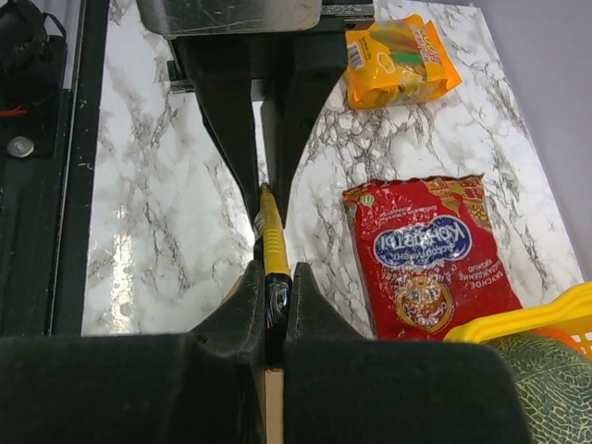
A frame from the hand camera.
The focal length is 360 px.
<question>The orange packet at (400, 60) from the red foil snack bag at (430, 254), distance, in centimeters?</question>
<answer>Approximately 30.3 centimeters</answer>
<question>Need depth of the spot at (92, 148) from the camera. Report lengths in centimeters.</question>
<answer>Approximately 48.5 centimeters</answer>
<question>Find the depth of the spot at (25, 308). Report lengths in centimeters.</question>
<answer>Approximately 40.3 centimeters</answer>
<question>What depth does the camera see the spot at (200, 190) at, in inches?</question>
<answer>Approximately 19.3 inches</answer>
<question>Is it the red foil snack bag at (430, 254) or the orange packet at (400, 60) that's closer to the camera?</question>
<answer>The red foil snack bag</answer>
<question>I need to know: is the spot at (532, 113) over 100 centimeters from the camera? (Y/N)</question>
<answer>N</answer>
